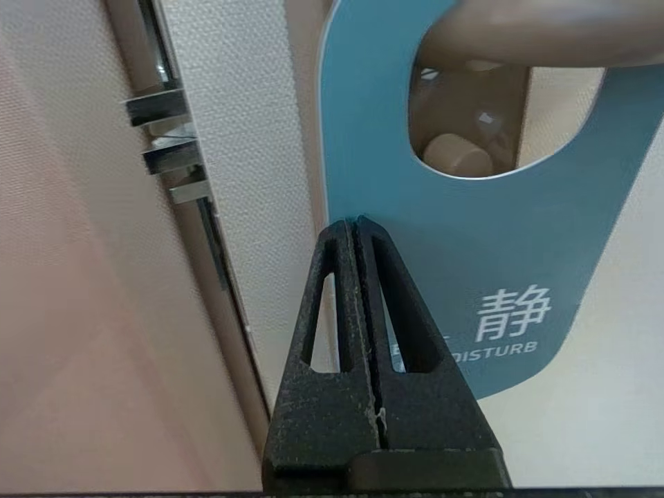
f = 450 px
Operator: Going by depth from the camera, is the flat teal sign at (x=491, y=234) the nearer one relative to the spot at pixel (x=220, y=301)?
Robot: yes
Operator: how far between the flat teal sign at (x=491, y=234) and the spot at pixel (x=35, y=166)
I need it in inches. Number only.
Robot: 6.5
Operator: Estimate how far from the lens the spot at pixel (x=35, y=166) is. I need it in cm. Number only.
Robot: 16.4
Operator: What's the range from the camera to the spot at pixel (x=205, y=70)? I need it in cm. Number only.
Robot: 12.9
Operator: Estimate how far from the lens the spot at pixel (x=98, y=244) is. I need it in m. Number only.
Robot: 0.189
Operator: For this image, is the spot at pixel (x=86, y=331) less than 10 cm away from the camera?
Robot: no
